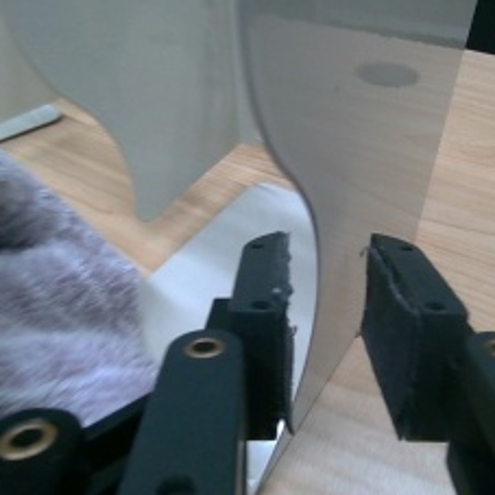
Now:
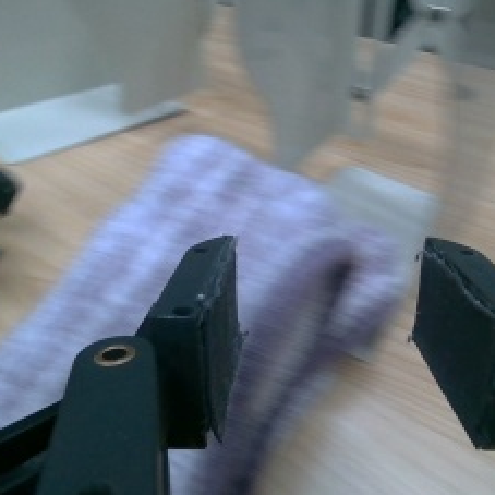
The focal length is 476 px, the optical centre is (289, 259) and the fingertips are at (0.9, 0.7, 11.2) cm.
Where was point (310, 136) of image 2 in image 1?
[181, 152]
